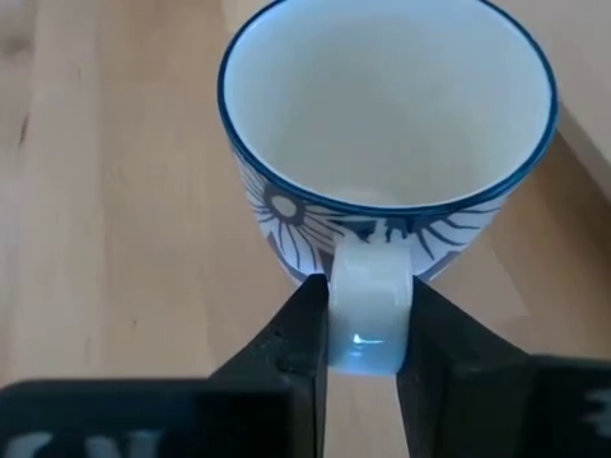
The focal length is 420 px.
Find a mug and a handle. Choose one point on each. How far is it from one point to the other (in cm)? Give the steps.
Mug: at (388, 94), depth ≈ 13.8 cm
Handle: at (372, 274), depth ≈ 9.0 cm
Offset across the image ≈ 5.6 cm
Depth offset = 13.8 − 9.0 = 4.8 cm
Straight-line distance = √(offset across the image² + depth offset²) = √(5.6² + 4.8²) = 7.4 cm
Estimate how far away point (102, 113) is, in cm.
27.0
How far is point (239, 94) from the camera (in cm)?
11.5
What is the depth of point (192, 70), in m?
0.28
